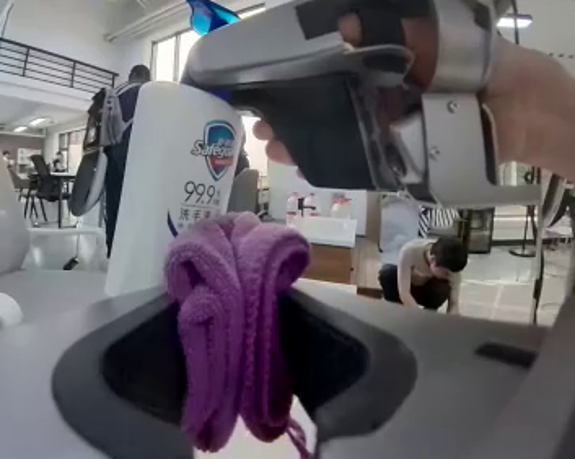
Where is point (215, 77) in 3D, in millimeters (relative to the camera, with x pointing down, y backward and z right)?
(-68, -93, -30)

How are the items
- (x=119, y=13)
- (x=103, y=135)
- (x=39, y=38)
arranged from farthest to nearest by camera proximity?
(x=119, y=13), (x=39, y=38), (x=103, y=135)

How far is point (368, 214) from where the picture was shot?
4.07m

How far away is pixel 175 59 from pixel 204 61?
615.1 cm

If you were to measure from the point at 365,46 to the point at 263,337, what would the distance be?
0.398 feet

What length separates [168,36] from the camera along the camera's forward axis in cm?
412.1

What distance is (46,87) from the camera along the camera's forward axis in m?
2.82

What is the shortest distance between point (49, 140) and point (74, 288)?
7.35m

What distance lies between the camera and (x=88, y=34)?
10.781 feet

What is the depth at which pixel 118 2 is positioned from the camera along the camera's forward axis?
10.931 ft

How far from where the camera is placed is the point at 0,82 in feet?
6.50

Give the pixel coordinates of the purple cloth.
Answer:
[235,319]

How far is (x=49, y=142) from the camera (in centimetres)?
442.7

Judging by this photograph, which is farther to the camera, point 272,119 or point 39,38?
point 39,38

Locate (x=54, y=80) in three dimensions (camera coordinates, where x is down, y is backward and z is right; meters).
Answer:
(-2.917, -3.000, -4.772)

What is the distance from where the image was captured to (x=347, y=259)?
1435 millimetres

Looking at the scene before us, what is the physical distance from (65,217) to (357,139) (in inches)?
142.71

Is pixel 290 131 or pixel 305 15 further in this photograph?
pixel 290 131
